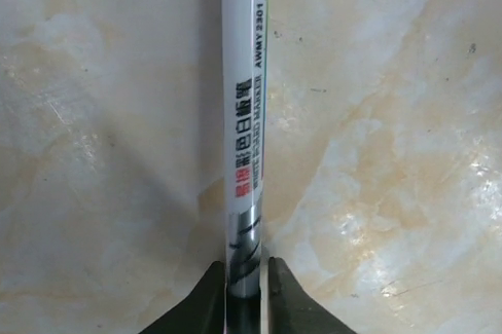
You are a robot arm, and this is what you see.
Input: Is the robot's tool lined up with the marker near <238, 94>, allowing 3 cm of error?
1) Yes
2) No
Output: 2) No
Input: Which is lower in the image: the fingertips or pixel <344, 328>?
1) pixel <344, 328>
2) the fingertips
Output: 1) pixel <344, 328>
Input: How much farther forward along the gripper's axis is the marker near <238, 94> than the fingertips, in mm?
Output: 10 mm.
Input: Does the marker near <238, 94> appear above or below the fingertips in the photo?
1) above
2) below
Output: 1) above
